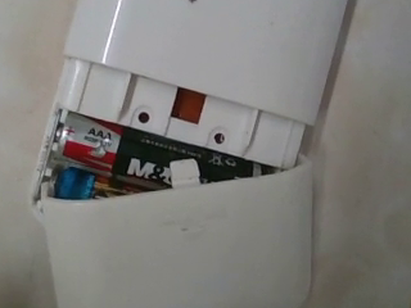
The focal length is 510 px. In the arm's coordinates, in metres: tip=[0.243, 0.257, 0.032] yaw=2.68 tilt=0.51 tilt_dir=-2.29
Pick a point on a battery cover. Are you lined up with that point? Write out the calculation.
Battery cover: at (181, 250)
Where the gripper would land: (183, 288)
Error right in the picture ≈ 0.000 m
Error up in the picture ≈ 0.008 m
Picture right, in the arm's axes = (cos(yaw), sin(yaw)) = (cos(2.68), sin(2.68)) = (-0.895, 0.445)
Picture up, in the arm's axes = (-sin(yaw), cos(yaw)) = (-0.445, -0.895)
Move = error right · picture right + error up · picture up = 0.000 · (-0.895, 0.445) + 0.008 · (-0.445, -0.895) = (-0.004, -0.007) m
Target = tip + move = (0.243, 0.257) + (-0.004, -0.007) = (0.239, 0.250) m
Length of the move = √((-0.004)² + (-0.007)²) = 0.008 m
Lined up (within 0.02 m)? 0.008 < 0.02, so yes
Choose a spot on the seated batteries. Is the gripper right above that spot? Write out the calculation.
Seated batteries: at (162, 150)
Where the gripper would land: (183, 288)
Error right in the picture ≈ -0.004 m
Error up in the picture ≈ 0.028 m
Picture right, in the arm's axes = (cos(yaw), sin(yaw)) = (cos(2.68), sin(2.68)) = (-0.895, 0.445)
Picture up, in the arm's axes = (-sin(yaw), cos(yaw)) = (-0.445, -0.895)
Move = error right · picture right + error up · picture up = -0.004 · (-0.895, 0.445) + 0.028 · (-0.445, -0.895) = (-0.009, -0.027) m
Target = tip + move = (0.243, 0.257) + (-0.009, -0.027) = (0.234, 0.230) m
Length of the move = √((-0.009)² + (-0.027)²) = 0.028 m
Lined up (within 0.02 m)? 0.028 ≥ 0.02, so no
